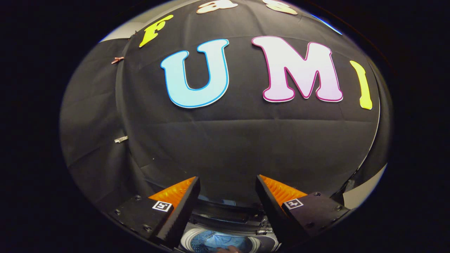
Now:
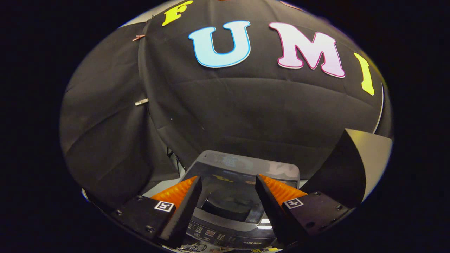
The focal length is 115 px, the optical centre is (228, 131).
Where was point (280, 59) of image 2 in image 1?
[265, 92]
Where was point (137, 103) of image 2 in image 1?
[117, 140]
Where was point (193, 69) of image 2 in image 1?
[167, 108]
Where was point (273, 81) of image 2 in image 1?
[258, 122]
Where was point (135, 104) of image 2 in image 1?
[114, 141]
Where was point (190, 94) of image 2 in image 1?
[167, 137]
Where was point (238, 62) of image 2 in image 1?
[215, 100]
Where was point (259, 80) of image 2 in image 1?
[241, 122]
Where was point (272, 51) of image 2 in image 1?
[256, 80]
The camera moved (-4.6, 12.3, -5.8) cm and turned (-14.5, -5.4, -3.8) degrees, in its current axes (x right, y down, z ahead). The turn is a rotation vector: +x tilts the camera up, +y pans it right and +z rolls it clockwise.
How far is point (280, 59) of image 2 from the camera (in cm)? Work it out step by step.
Match in image 1: (265, 92)
Lens distortion: too large to triangulate
Depth by eye ≈ 36.6 cm
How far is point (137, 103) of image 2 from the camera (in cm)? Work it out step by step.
Match in image 1: (117, 140)
Lens distortion: too large to triangulate
Depth by eye ≈ 64.3 cm
